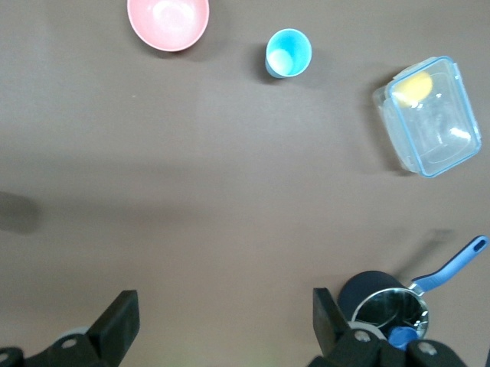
check: width of the cup located at (x=288, y=51) < 6 cm? Answer yes or no.
No

distance from camera to the cup located at (x=288, y=51) (centimeters)?
55.6 cm

